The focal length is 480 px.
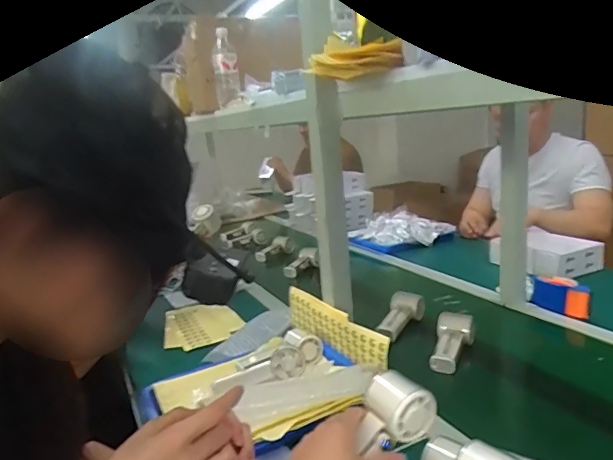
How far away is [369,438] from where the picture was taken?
511 millimetres

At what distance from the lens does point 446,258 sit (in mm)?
1584

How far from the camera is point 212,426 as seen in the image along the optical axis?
0.436 m

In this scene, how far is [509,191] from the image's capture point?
3.292ft

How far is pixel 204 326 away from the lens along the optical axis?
1084 millimetres

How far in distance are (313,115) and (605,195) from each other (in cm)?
113.0

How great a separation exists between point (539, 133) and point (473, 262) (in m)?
0.482

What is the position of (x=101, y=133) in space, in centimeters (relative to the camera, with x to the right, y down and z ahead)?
(-15.5, -7.3, 36.3)

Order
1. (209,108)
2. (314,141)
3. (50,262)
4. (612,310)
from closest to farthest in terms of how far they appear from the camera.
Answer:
(50,262) < (314,141) < (612,310) < (209,108)

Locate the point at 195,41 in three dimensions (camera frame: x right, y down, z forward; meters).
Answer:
(-0.327, -0.557, 1.414)

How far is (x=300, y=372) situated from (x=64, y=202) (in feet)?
1.630

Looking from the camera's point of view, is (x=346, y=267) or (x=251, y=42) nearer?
(x=346, y=267)

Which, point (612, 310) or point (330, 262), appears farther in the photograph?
point (612, 310)

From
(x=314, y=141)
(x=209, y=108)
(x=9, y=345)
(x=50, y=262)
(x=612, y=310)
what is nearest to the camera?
(x=50, y=262)

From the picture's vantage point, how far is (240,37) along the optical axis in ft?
4.477

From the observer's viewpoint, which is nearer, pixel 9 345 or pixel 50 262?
pixel 50 262

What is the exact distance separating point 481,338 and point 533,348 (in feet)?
0.365

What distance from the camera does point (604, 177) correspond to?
1502 millimetres

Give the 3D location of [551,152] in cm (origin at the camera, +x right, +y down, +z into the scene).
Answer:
(81.7, -25.8, 159.6)

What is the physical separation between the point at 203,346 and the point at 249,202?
148.9 centimetres

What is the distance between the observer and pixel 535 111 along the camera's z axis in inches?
59.11

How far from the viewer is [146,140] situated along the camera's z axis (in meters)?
0.410

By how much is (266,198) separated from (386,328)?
1.750 metres
